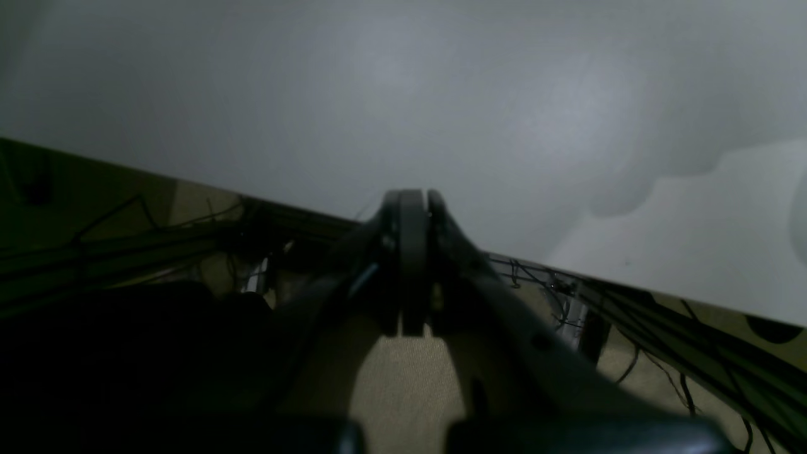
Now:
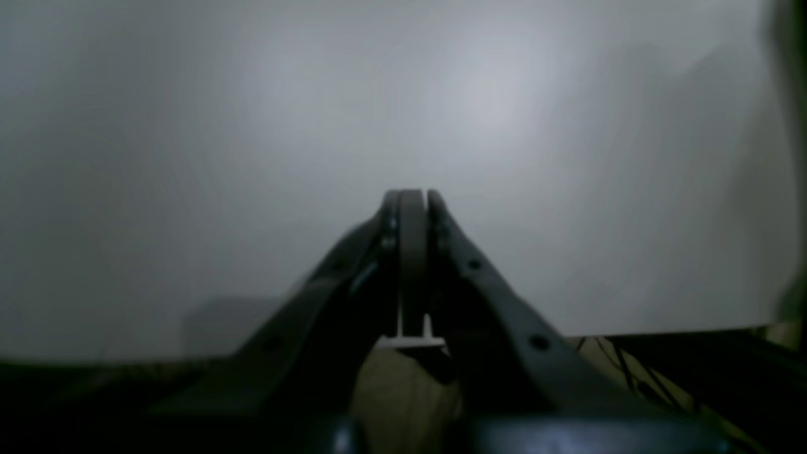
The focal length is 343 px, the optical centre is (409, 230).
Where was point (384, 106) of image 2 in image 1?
[675, 60]
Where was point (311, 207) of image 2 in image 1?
[580, 135]
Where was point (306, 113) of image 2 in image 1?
[602, 50]
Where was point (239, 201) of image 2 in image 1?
[518, 114]
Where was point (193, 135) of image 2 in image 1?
[496, 47]
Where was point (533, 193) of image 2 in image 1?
[791, 173]
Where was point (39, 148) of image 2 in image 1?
[361, 28]
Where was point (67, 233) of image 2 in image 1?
[361, 106]
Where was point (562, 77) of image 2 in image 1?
out of view
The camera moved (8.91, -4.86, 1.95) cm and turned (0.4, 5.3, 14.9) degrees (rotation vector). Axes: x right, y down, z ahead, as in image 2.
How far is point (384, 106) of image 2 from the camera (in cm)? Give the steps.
Match in image 1: (675, 60)
Lens distortion: small
Corrected for the turn = (675, 60) rotated by (-0.4, -5.3, -14.9) degrees = (579, 18)
Shift in x = 579 − 384 = 195 px
Pixels from centre = 579 − 409 = 170 px
Depth = (focal length × move right − pixels from centre × move ahead) / shift = (343 × 8.91 − 170 × 1.95) / 195 = (3056.13 − 331.5) / 195 = 2724.63 / 195 = 14.0 cm
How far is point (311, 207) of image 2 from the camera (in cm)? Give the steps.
Match in image 1: (580, 135)
Lens distortion: small
Corrected for the turn = (580, 135) rotated by (-0.4, -5.3, -14.9) degrees = (514, 106)
Shift in x = 514 − 311 = 203 px
Pixels from centre = 514 − 409 = 105 px
Depth = (focal length × move right − pixels from centre × move ahead) / shift = (343 × 8.91 − 105 × 1.95) / 203 = (3056.13 − 204.75) / 203 = 2851.38 / 203 = 14.0 cm
